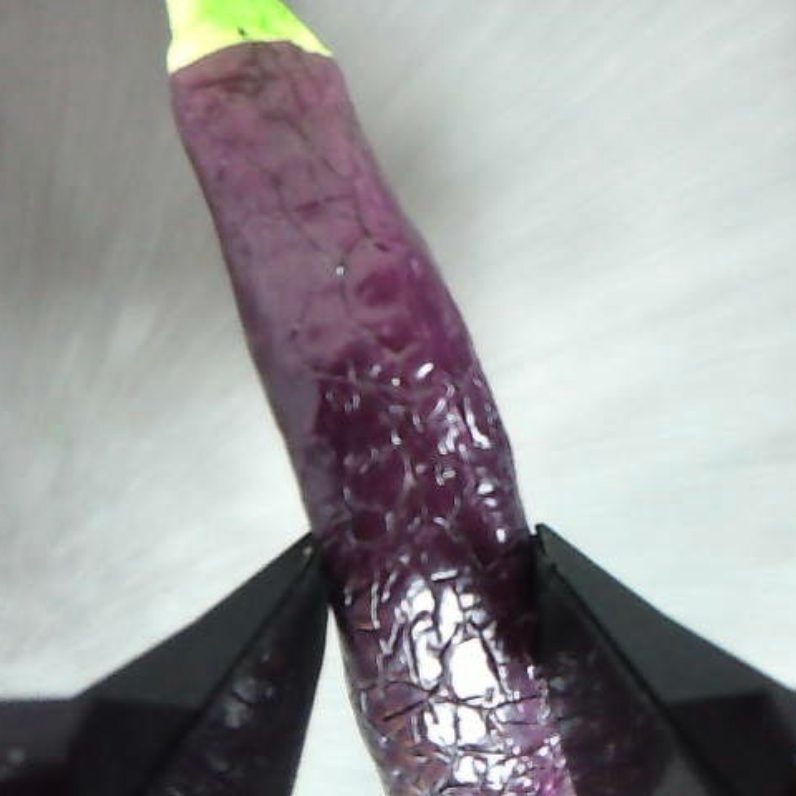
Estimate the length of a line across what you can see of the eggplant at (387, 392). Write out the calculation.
Real span ~ 3.2 cm
Opposite edges: (279, 425), (479, 365)
Apparent span = sqrt((479 - 279)**2 + (425 - 365)**2) = 209 px
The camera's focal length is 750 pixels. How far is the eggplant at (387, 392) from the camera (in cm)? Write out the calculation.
Depth = focal length * real span / apparent span = 750 * 3.2 / 209 = 11.5 cm
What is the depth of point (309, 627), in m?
0.104
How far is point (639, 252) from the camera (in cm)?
24.0
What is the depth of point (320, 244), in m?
0.111
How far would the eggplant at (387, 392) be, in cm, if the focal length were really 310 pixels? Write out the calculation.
Depth = focal length * real span / apparent span = 310 * 3.2 / 209 = 4.7 cm
